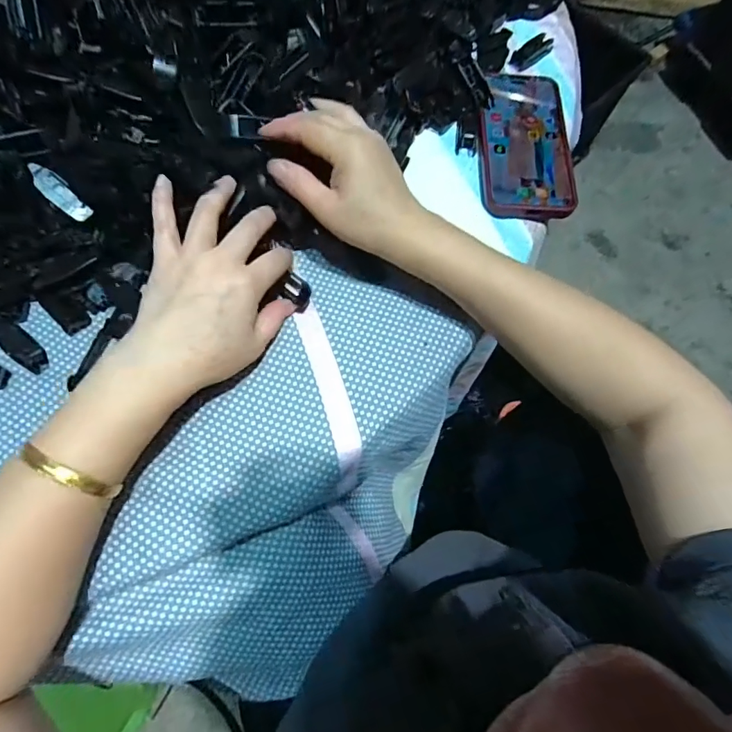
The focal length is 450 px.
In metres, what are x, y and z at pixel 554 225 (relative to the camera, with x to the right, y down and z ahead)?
(0.594, -0.442, 1.425)

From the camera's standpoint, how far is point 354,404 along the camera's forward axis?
32.4 centimetres

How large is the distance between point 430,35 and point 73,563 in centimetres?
47.0

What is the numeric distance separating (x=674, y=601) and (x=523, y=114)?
393mm

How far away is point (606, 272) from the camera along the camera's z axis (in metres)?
1.37

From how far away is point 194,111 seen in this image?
0.30 meters

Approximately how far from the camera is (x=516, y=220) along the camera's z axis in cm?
38.1

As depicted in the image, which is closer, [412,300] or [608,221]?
[412,300]

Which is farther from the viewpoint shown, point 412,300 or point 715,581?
point 412,300

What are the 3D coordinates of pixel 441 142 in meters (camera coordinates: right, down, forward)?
(0.068, -0.202, 0.410)

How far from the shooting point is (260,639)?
1.206ft

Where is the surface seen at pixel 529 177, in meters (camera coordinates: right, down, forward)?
(0.138, -0.159, 0.383)

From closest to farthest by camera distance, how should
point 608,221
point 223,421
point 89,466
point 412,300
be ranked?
1. point 89,466
2. point 223,421
3. point 412,300
4. point 608,221

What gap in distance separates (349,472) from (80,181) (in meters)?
0.28

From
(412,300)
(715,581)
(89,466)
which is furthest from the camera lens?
(412,300)

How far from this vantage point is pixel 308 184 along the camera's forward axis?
30.4 cm

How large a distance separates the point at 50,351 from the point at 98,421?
4.93 inches

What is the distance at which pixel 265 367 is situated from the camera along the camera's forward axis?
0.33 metres

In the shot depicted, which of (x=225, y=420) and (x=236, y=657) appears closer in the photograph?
(x=225, y=420)

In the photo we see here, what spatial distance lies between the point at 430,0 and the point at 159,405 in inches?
15.50

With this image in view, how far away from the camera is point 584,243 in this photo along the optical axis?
1398 mm

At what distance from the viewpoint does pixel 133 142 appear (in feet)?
1.05

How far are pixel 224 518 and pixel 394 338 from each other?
184 millimetres
